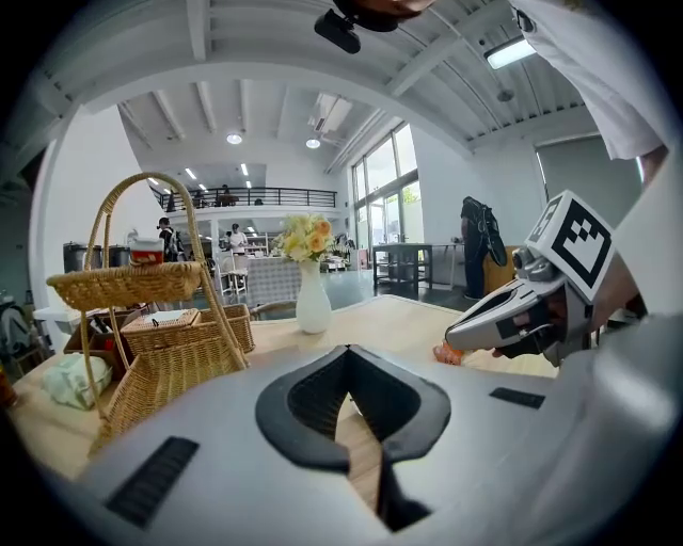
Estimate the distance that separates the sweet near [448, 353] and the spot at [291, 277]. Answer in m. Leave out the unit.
1.72
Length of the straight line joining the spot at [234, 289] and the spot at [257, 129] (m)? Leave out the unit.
5.30
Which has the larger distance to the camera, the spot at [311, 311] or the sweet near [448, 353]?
spot at [311, 311]
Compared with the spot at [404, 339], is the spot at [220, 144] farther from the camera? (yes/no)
Yes.
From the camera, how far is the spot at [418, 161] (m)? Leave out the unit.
3.04
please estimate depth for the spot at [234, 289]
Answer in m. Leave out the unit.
2.80
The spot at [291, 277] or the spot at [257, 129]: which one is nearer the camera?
spot at [291, 277]
